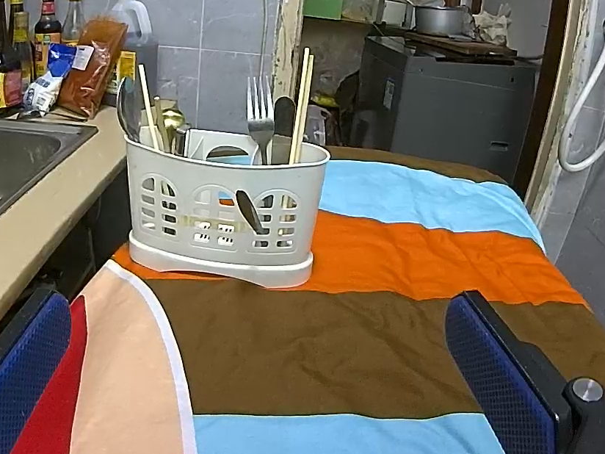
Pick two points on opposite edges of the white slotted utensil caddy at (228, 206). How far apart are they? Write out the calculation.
Actual size: about 17.6 cm
Edges: (129, 193), (315, 219)
Apparent size = sqrt((315 - 129)^2 + (219 - 193)^2) = 188 px
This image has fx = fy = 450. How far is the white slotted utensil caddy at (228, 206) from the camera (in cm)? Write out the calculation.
Depth = focal length * actual size / apparent size = 450 * 17.6 / 188 = 42.1 cm
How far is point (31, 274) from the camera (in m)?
0.413
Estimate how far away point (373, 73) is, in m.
1.591
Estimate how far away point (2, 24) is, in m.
0.767
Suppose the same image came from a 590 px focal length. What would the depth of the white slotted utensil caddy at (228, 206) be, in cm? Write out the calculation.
Depth = focal length * actual size / apparent size = 590 * 17.6 / 188 = 55.2 cm
